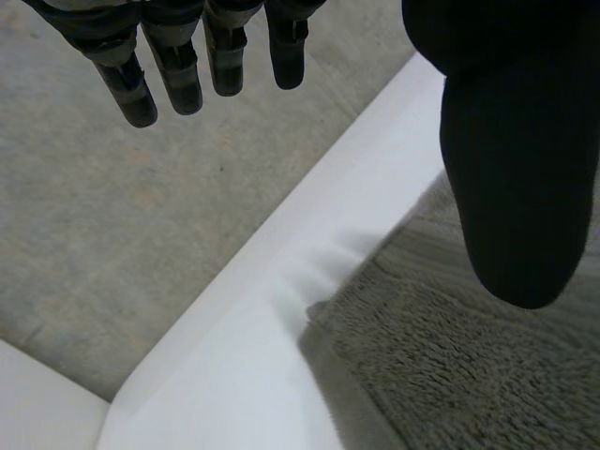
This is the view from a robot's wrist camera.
How far into the scene is the surface at (37, 22), counting from the camera?
about 44.9 cm
how far away is the surface at (35, 272) from the surface at (283, 199)
about 35.2 cm
How far into the scene is the surface at (161, 203), counting from the camera?
about 51.9 cm
